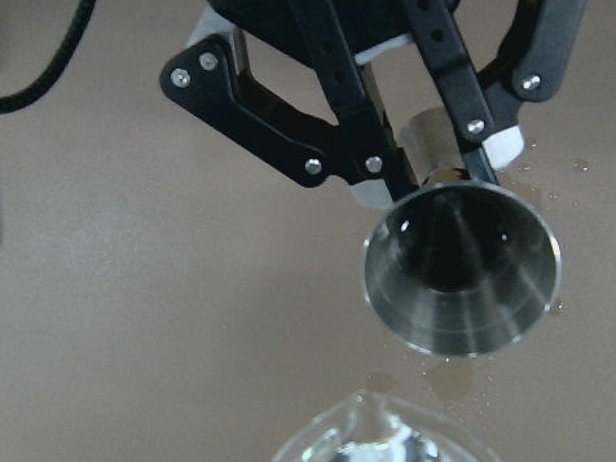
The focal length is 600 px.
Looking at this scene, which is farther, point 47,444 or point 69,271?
point 47,444

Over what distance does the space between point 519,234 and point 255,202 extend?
242 millimetres

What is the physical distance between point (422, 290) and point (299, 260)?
218mm

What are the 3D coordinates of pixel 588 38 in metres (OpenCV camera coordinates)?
(0.150, -0.104, 0.317)

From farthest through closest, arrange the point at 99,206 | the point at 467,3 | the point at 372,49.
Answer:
the point at 99,206, the point at 467,3, the point at 372,49

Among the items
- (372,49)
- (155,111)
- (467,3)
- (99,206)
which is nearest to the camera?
(372,49)

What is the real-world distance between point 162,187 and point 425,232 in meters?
0.248

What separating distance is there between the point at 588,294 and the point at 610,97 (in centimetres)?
11.4

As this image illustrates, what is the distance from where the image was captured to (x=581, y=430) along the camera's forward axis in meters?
0.374

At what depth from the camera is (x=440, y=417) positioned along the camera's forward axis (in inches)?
15.36

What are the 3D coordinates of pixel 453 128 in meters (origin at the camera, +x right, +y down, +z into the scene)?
(0.043, -0.030, 0.176)

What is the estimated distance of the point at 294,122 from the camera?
18.9 centimetres

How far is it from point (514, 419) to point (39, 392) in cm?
33.7

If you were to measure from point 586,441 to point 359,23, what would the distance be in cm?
32.9

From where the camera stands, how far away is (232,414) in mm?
420

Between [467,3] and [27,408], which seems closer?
[467,3]

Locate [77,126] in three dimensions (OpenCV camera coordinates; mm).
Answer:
(-147, -67, 387)

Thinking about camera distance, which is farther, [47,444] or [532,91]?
[47,444]

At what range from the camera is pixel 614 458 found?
0.374m

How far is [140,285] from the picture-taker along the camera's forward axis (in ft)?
1.337

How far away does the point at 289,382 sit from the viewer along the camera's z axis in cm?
40.5

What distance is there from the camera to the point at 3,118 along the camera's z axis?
1.296 feet

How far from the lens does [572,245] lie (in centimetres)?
34.6
